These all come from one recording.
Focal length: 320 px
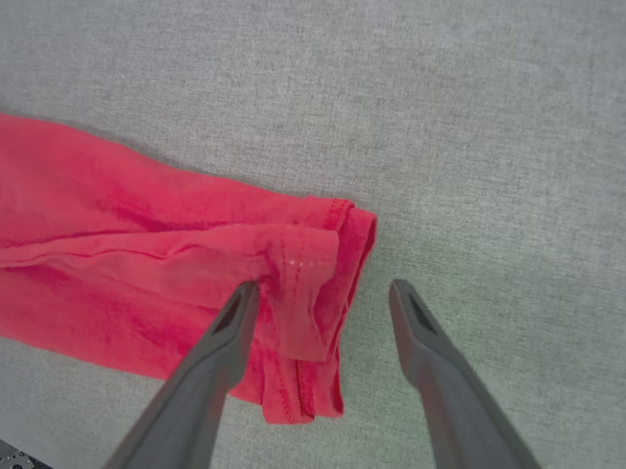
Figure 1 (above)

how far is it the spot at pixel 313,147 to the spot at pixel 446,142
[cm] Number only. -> 5.9
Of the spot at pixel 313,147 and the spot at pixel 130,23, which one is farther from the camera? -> spot at pixel 130,23
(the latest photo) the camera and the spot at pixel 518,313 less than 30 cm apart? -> yes
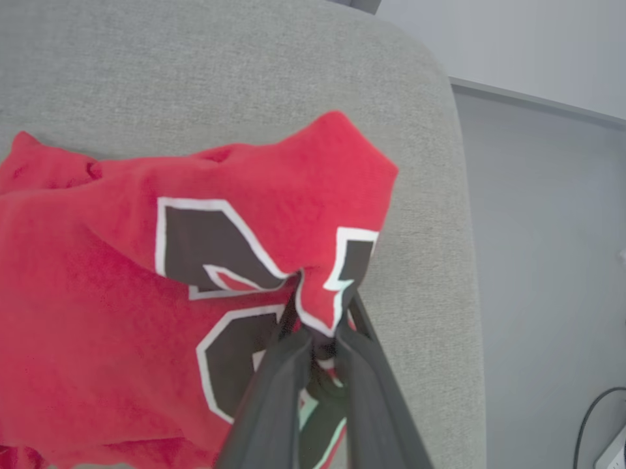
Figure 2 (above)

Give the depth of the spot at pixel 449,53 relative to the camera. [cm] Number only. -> 58.5
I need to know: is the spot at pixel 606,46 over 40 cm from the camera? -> yes
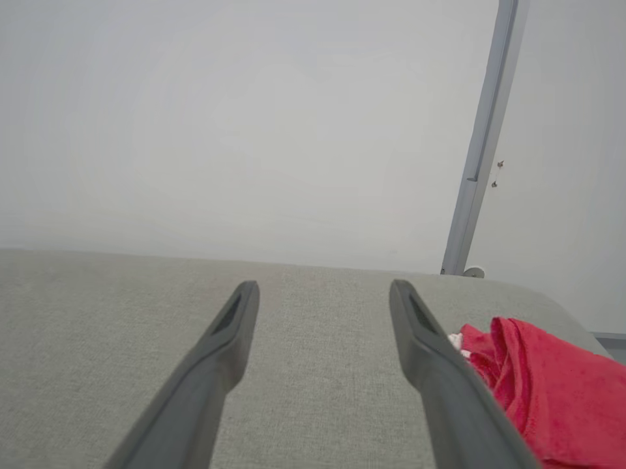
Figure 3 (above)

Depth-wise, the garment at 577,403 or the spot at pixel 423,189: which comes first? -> garment at 577,403
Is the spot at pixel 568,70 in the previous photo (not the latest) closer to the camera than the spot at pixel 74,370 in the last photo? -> no
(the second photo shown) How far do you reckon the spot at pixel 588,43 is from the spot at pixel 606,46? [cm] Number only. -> 3.9
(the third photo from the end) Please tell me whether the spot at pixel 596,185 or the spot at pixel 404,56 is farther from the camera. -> spot at pixel 404,56
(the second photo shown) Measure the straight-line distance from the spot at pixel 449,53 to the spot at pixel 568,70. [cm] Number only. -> 26.2
